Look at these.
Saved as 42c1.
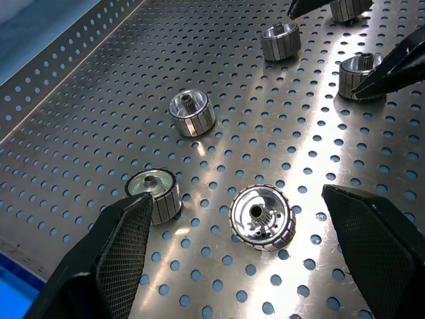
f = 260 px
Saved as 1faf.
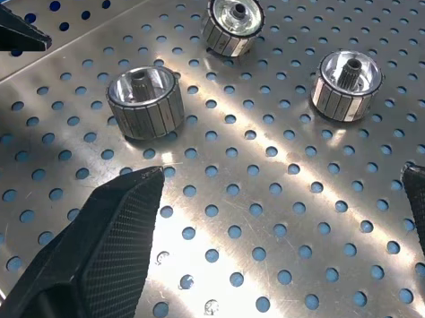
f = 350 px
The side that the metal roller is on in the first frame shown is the right.
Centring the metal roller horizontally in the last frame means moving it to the right.
